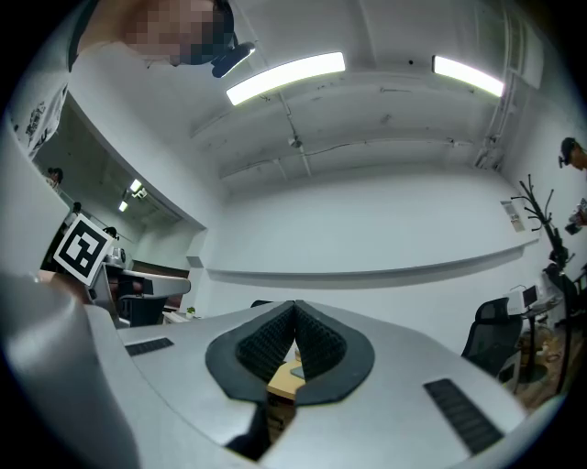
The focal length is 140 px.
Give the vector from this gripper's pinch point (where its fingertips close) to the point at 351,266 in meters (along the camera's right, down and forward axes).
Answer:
(0.609, 0.289, 1.256)

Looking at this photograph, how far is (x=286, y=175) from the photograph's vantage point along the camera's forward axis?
2.35 m

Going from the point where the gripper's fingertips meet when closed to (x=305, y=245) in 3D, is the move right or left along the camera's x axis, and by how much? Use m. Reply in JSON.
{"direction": "right", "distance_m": 0.152}

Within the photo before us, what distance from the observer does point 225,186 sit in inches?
105.59

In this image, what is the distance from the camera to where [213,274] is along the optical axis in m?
2.09

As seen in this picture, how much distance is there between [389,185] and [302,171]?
4.592 feet

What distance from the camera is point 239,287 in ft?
6.01

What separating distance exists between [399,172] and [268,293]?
2.60 m

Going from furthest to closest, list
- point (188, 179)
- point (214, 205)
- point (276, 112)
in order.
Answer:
point (214, 205) → point (188, 179) → point (276, 112)

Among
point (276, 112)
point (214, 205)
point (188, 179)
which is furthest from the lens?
point (214, 205)

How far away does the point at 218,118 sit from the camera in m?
1.63

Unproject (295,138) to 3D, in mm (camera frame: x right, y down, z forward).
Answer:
(25, -1220, 1584)

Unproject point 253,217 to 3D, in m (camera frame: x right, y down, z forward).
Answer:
(-0.661, -0.260, 2.219)

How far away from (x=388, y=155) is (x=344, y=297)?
7.169ft

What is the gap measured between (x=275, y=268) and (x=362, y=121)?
2424mm

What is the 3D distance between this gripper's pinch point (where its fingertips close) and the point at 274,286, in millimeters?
1710

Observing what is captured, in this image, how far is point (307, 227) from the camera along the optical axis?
1779 mm

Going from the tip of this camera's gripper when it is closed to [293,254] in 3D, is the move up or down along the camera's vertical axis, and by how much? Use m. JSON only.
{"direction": "down", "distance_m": 0.199}

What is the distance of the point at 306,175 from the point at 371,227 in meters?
1.44

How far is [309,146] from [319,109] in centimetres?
56.5

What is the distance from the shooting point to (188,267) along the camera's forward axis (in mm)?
2285

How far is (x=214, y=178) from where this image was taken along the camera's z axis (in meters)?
2.41

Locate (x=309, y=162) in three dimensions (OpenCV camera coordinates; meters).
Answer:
(0.257, -1.162, 2.120)

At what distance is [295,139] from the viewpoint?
1.58m

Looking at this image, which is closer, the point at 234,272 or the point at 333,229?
the point at 333,229

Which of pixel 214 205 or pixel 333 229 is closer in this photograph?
pixel 333 229
